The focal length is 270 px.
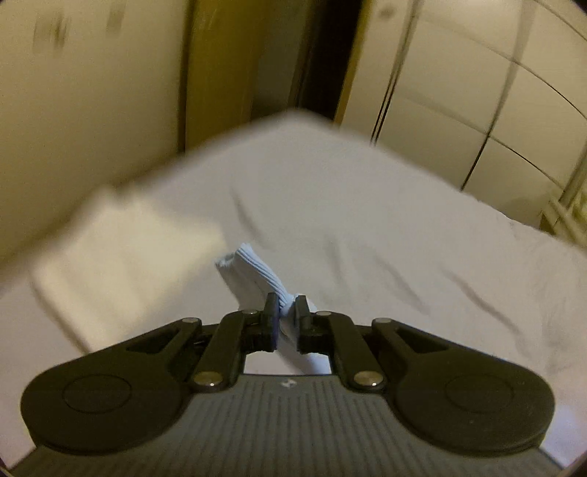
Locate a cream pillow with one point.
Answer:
(121, 249)

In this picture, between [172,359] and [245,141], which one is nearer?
[172,359]

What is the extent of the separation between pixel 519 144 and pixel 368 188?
1.604 meters

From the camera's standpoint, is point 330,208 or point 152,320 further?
point 330,208

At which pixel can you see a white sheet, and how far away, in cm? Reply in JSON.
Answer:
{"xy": [367, 221], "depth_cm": 44.0}

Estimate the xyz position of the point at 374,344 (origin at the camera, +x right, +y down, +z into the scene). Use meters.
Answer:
(0.028, 0.035, 0.089)

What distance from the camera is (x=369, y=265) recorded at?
400 mm

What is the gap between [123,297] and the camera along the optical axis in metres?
0.265

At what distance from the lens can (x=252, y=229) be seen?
37.9 cm

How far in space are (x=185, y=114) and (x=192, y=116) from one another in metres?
0.062

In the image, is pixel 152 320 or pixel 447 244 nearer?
pixel 152 320

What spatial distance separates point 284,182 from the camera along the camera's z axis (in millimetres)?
438

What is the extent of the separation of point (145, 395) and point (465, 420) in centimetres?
7.2

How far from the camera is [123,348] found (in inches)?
2.67

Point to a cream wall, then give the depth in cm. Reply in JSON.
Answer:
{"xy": [91, 109], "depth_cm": 79.1}

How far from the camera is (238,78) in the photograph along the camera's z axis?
4.349 feet

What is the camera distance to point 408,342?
8.4 cm

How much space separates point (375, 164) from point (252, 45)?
1256 millimetres

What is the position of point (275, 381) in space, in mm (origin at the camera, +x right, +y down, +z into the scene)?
(-5, 35, 63)

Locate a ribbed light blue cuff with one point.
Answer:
[249, 275]

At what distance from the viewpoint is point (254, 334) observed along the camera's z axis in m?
0.099
